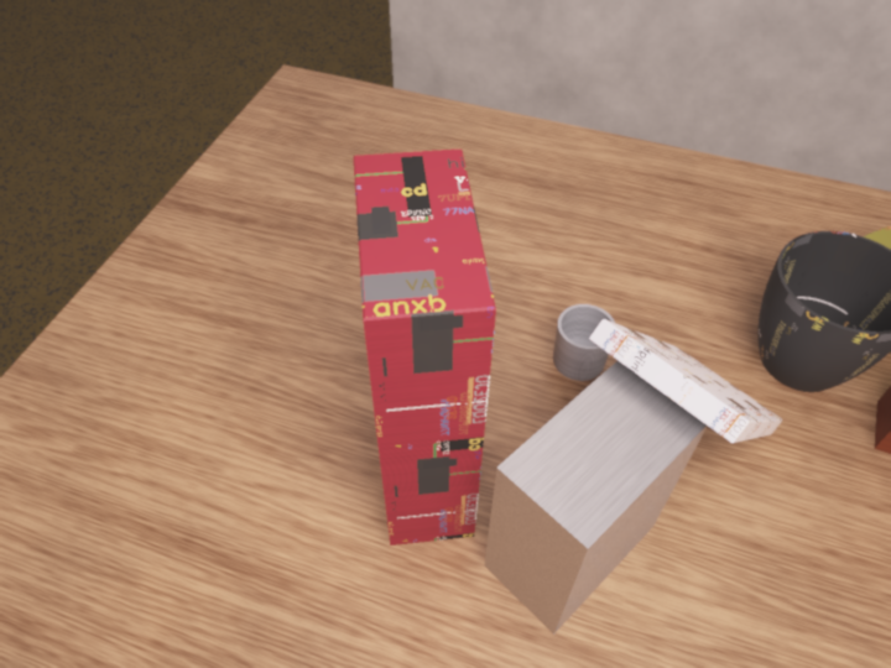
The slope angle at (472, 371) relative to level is 90°.
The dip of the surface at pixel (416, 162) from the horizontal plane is 0°.
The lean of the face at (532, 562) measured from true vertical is 0°.
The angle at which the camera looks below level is 51°.
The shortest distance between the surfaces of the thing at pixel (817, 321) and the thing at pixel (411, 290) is 180 millimeters.
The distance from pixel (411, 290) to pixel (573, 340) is 236 millimeters.
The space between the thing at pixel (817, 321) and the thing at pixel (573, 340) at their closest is 85 millimeters.
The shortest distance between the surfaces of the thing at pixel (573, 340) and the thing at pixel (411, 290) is 67 millimeters.
